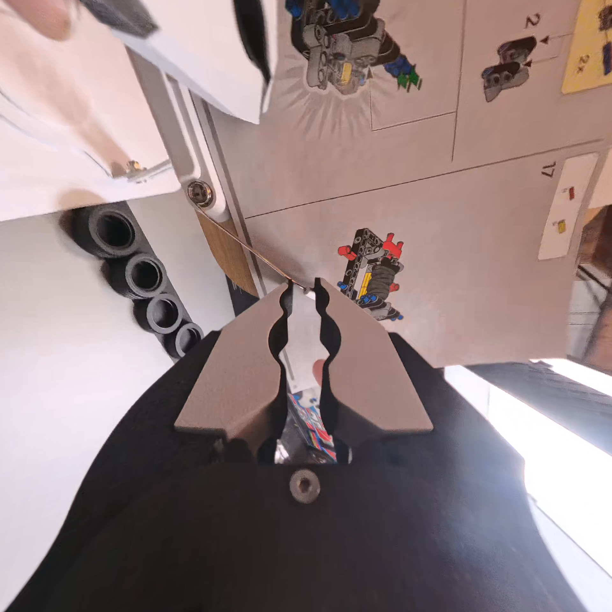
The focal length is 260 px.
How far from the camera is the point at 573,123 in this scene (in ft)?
0.378

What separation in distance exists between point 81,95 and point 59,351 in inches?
7.97

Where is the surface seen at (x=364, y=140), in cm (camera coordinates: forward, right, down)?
(11.5, 2.6, -7.4)

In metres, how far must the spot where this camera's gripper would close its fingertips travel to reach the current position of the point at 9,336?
0.205

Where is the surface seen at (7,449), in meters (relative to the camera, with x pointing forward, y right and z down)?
(0.172, -0.200, 0.096)

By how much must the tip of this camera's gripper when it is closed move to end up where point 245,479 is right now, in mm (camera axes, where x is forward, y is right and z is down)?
(-102, -12, 48)

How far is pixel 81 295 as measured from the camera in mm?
212

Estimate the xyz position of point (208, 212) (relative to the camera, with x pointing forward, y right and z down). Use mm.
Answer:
(122, -47, -45)

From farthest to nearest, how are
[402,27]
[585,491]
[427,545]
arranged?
1. [585,491]
2. [402,27]
3. [427,545]

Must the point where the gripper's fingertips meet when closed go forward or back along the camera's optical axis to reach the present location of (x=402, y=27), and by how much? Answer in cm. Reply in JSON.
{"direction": "back", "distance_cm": 5.4}

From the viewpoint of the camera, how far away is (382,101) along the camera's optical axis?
108 millimetres

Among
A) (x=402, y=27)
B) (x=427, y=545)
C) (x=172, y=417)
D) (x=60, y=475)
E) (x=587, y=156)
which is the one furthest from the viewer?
(x=60, y=475)

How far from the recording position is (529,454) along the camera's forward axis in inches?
12.96

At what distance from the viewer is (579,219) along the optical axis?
0.448 ft

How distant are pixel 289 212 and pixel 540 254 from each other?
143 millimetres

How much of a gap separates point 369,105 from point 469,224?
3.04 inches

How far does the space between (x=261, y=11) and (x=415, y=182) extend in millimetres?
86

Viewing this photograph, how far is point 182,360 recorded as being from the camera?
0.082 m

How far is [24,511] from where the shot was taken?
0.179 metres

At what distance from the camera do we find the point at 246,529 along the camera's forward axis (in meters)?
0.044

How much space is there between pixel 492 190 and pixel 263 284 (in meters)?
0.127

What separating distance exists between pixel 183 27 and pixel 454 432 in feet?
0.367

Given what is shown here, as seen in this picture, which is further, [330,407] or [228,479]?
[330,407]

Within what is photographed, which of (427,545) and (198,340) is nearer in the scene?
(427,545)

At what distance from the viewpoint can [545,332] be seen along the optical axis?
0.564ft

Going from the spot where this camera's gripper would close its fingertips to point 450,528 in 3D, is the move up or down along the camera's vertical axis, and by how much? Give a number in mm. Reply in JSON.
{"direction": "down", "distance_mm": 53}

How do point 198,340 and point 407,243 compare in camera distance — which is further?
point 198,340
